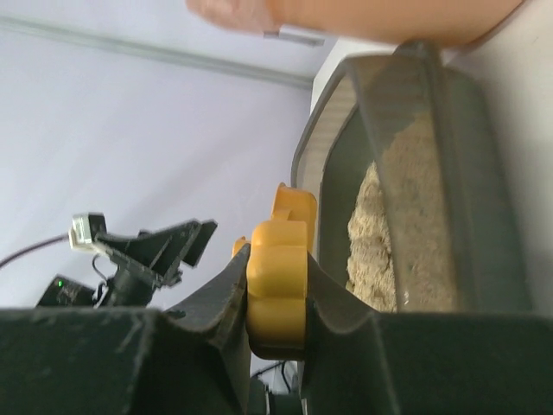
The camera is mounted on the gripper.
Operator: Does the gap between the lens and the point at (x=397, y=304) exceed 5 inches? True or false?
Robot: True
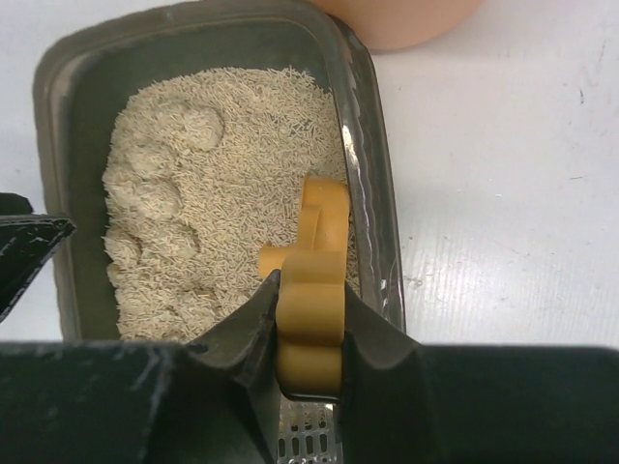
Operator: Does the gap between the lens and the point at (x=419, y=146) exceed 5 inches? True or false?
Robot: True
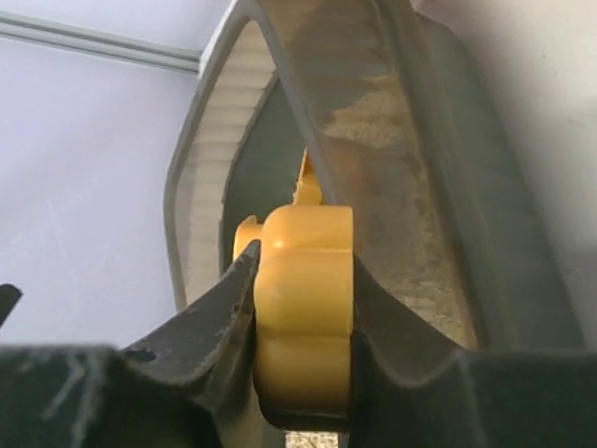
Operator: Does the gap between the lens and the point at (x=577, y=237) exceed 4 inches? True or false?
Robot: True
